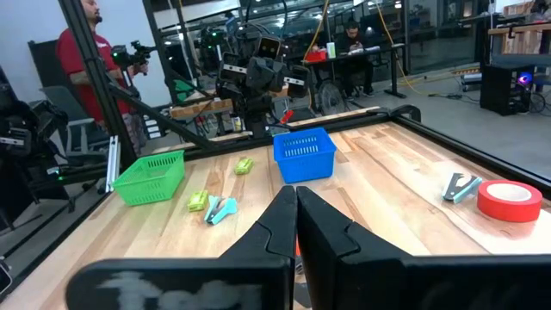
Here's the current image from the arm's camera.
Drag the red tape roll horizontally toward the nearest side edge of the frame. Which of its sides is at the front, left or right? right
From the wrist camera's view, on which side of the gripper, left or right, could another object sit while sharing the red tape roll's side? right
